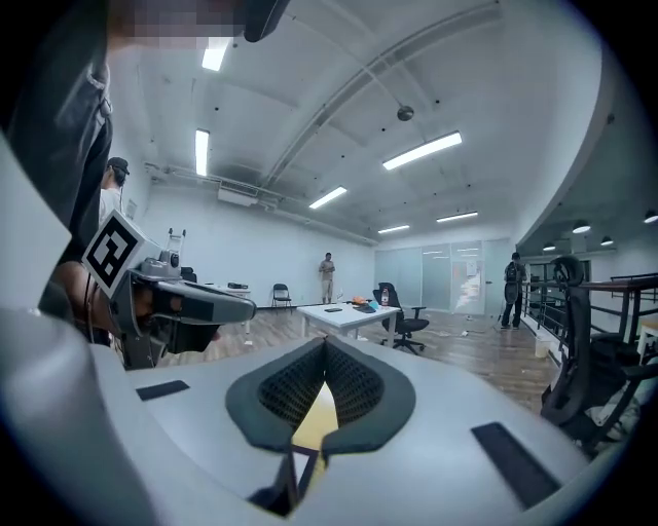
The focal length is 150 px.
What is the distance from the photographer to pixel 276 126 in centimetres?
210.0

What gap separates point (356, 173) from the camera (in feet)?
12.141

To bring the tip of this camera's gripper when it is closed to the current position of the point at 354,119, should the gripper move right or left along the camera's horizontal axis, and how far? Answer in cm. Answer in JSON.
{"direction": "right", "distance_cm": 46.2}

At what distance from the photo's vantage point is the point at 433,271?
201.19 inches

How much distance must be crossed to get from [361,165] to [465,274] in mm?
4776

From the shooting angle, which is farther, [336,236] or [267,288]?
[336,236]

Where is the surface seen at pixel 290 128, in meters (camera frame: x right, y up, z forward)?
(-0.646, 2.275, 2.168)

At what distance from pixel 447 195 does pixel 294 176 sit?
4793 millimetres

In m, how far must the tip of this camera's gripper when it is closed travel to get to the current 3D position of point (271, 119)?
3.132

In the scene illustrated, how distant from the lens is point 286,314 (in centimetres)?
406.7

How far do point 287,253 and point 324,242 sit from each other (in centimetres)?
149.9

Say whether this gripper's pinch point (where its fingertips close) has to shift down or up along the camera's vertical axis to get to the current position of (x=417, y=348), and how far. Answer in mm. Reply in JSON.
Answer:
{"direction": "down", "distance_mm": 1333}

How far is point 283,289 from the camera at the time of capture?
14.895ft

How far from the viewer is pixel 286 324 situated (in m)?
3.284

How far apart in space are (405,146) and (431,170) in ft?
3.727

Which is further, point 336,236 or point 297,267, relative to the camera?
point 336,236

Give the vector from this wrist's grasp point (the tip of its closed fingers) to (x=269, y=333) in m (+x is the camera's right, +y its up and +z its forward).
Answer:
(-1.075, -1.308, 2.540)

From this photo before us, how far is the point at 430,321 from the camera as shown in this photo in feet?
11.820

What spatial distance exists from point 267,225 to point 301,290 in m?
2.326

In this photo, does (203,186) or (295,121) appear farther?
(203,186)

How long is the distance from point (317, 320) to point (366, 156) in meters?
3.506

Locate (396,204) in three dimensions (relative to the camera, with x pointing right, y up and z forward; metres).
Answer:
(2.518, 2.052, 5.272)

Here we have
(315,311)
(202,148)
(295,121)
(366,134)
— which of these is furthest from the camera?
(366,134)

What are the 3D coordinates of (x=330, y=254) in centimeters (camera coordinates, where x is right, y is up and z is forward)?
(8.7, 21.2, 517.3)

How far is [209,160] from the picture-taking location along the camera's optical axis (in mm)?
2636

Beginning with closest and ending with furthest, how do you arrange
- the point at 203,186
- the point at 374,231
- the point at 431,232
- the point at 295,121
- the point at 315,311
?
the point at 315,311 < the point at 295,121 < the point at 203,186 < the point at 431,232 < the point at 374,231

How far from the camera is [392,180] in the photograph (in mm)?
3832
